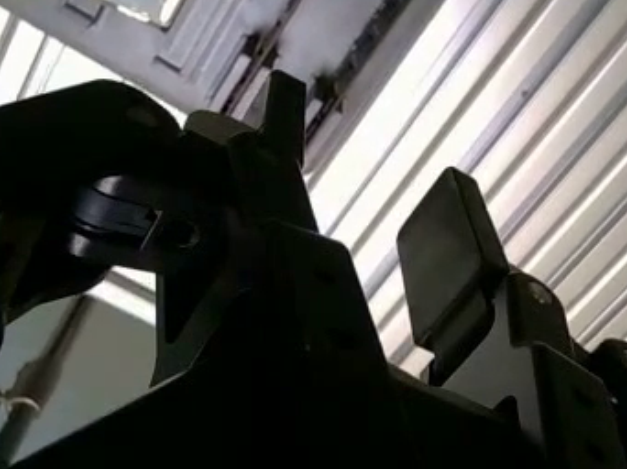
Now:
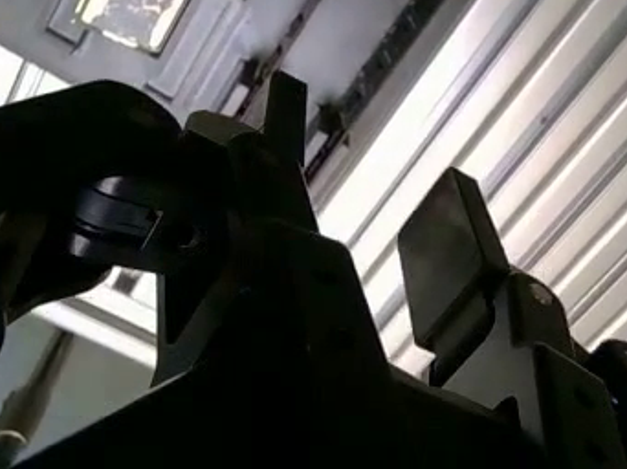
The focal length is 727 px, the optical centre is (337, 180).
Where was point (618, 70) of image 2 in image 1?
[591, 46]
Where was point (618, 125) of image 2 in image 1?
[592, 98]
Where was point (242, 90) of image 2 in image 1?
[245, 60]
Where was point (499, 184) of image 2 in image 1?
[484, 153]
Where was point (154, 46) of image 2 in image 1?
[164, 21]
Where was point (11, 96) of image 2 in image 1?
[32, 69]
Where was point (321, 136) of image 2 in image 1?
[317, 103]
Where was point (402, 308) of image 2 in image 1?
[393, 272]
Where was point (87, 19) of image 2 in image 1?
out of view
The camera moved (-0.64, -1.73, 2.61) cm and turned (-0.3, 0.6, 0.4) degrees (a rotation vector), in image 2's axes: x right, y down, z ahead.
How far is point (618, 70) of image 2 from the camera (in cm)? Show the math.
In image 1: (591, 46)
Lens distortion: small
Without the rotation = (591, 46) rotated by (0.3, -0.6, -0.4) degrees = (582, 41)
Parallax in x = 582 - 618 = -36 px
Pixels from centre = 582 - 337 = 245 px
Depth = (focal length · move right - pixels from centre · move ahead) / parallax = (727 · (-0.64) - 245 · 2.61) / (-36) = (-465.28 - 639.45) / (-36) = -1104.73 / (-36) = 30.7 cm
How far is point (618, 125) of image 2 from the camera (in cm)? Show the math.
In image 1: (592, 98)
Lens distortion: small
Without the rotation = (592, 98) rotated by (0.3, -0.6, -0.4) degrees = (583, 93)
Parallax in x = 583 - 618 = -35 px
Pixels from centre = 583 - 337 = 246 px
Depth = (focal length · move right - pixels from centre · move ahead) / parallax = (727 · (-0.64) - 246 · 2.61) / (-35) = (-465.28 - 642.06) / (-35) = -1107.34 / (-35) = 31.6 cm
